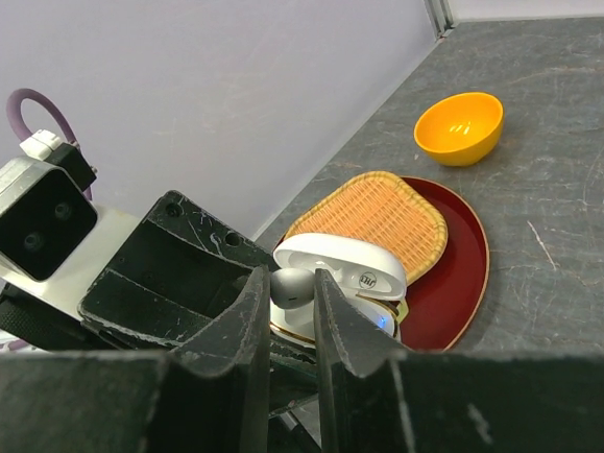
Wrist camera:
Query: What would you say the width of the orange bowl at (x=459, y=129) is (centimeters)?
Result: 11.1 cm
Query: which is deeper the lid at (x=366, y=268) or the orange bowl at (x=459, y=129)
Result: The orange bowl
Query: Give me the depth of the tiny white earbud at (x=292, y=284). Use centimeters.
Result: 14.6 cm
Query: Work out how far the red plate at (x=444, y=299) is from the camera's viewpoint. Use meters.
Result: 0.444 m
